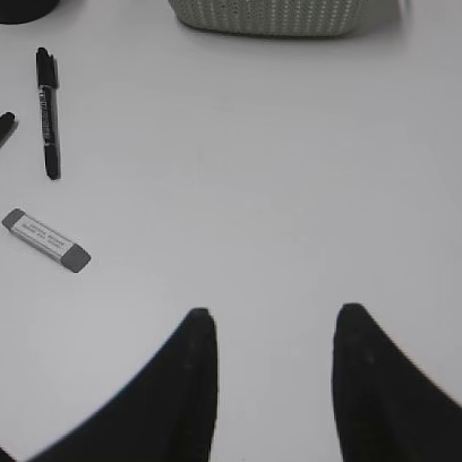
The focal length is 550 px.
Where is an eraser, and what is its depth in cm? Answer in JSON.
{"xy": [45, 241], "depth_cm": 35.5}
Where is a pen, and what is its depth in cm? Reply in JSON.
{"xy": [49, 111], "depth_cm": 42.2}
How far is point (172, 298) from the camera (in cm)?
34.9
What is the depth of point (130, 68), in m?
0.46
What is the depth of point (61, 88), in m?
0.44
